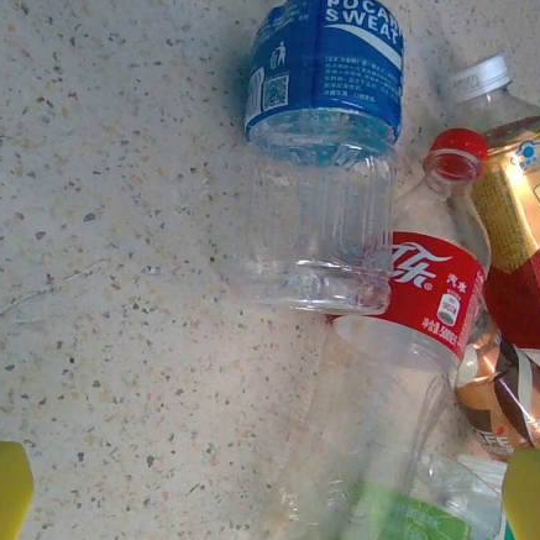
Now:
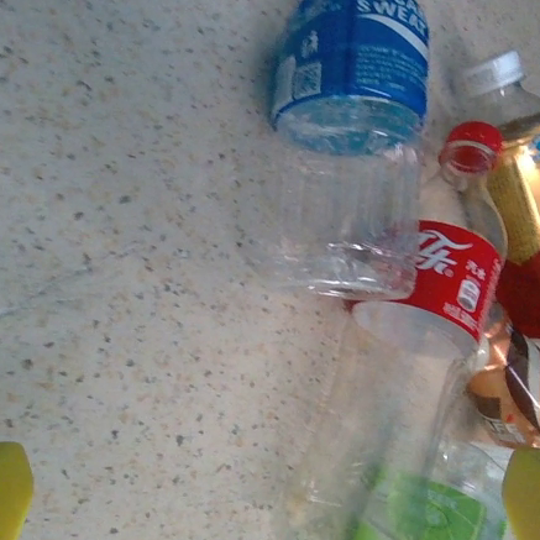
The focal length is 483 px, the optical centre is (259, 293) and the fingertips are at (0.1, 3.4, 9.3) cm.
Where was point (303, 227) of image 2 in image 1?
[278, 241]
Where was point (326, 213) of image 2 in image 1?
[297, 228]
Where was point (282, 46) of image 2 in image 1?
[253, 57]
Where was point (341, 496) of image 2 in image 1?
[323, 513]
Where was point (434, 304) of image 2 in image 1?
[412, 319]
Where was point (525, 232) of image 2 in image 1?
[514, 240]
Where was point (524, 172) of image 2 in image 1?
[511, 179]
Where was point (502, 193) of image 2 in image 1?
[489, 201]
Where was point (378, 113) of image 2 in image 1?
[348, 125]
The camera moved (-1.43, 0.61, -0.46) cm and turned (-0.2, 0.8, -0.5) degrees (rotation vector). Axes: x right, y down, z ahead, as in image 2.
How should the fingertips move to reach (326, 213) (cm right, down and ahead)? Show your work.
Match in image 1: (297, 228)
Lens distortion: small
Without the rotation = (297, 228) rotated by (0.2, -0.8, 0.5) degrees = (291, 227)
Shift in x = 291 − 326 = -35 px
Pixels from centre = 291 − 259 = 32 px
Depth = (focal length × move right − pixels from centre × move ahead) ÷ shift = (483 × (-1.43) − 32 × (-0.46)) ÷ (-35) = (-690.69 − (-14.72)) ÷ (-35) = -675.97 ÷ (-35) = 19.3 cm
Right of the camera = (x − centre x) × depth ÷ focal length = (326 − 259) × 19.3 ÷ 483 = 2.7 cm
Down from the camera = (y − centre y) × depth ÷ focal length = (213 − 293) × 19.3 ÷ 483 = -3.2 cm
From the fingertips = (right, down, depth) − fingertips = (2.7, -3.2, 19.3) − (0.1, 3.4, 9.3) = (2.6, -6.6, 10.0) cm
If I closed now, would that point be between the fingertips? no
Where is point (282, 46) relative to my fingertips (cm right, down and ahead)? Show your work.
Match in image 1: (253, 57)
Lens distortion: small
Without the rotation = (253, 57) rotated by (0.2, -0.8, 0.5) degrees = (248, 55)
Shift in x = 248 − 282 = -34 px
Pixels from centre = 248 − 259 = -11 px
Depth = (focal length × move right − pixels from centre × move ahead) ÷ shift = (483 × (-1.43) − (-11) × (-0.46)) ÷ (-34) = (-690.69 − 5.06) ÷ (-34) = -695.75 ÷ (-34) = 20.5 cm
Right of the camera = (x − centre x) × depth ÷ focal length = (282 − 259) × 20.5 ÷ 483 = 1.0 cm
Down from the camera = (y − centre y) × depth ÷ focal length = (46 − 293) × 20.5 ÷ 483 = -10.5 cm
From the fingertips = (right, down, depth) − fingertips = (1.0, -10.5, 20.5) − (0.1, 3.4, 9.3) = (0.9, -13.9, 11.2) cm
If I closed now, would that point be between the fingertips? no
